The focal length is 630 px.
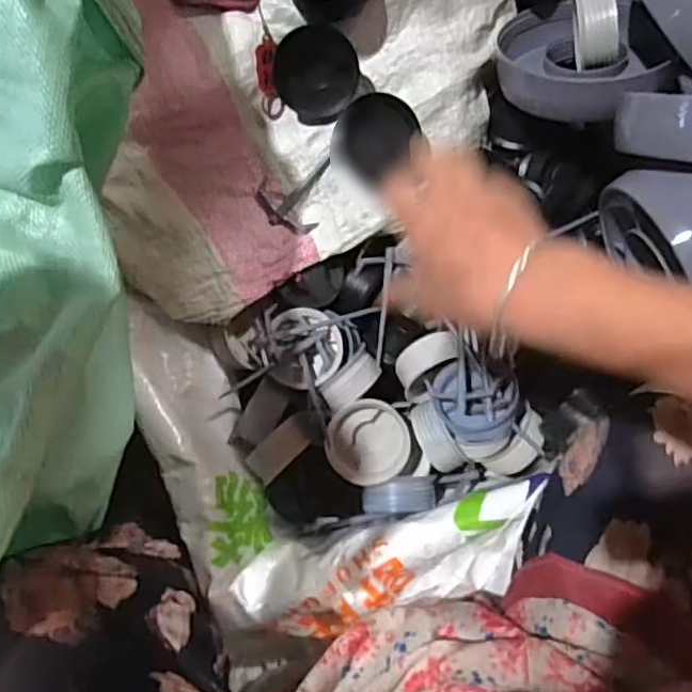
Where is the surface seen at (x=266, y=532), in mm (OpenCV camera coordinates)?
(-75, 178, 600)

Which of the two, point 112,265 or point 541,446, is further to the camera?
point 541,446

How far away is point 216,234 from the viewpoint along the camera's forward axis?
569mm

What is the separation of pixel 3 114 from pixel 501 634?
0.45 meters

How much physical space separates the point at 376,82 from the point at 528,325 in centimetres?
35.4

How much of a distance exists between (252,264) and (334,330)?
0.10 m

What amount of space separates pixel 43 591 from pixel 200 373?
0.850ft

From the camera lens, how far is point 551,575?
43.6 centimetres

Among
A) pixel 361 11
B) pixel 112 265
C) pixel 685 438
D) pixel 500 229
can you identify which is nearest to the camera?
pixel 500 229

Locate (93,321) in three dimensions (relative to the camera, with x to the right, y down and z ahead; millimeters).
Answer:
(-144, -14, 365)

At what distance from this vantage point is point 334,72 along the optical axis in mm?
556

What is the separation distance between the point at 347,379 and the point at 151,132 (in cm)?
27.9

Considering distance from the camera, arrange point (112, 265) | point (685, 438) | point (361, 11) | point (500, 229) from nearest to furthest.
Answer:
point (500, 229)
point (112, 265)
point (685, 438)
point (361, 11)

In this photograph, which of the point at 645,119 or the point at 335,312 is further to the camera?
the point at 335,312

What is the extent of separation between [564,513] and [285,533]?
0.27 meters

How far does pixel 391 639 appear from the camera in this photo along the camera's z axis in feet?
1.58

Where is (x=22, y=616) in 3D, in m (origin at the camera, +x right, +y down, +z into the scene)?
(-0.179, 0.151, 0.356)

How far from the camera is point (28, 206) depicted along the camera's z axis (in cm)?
37.7

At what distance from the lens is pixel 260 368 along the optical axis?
23.25 inches

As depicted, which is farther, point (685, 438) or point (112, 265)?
point (685, 438)

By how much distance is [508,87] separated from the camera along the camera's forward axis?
568 millimetres

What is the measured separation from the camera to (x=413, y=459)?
59.8 cm

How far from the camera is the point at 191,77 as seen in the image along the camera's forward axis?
1.761ft
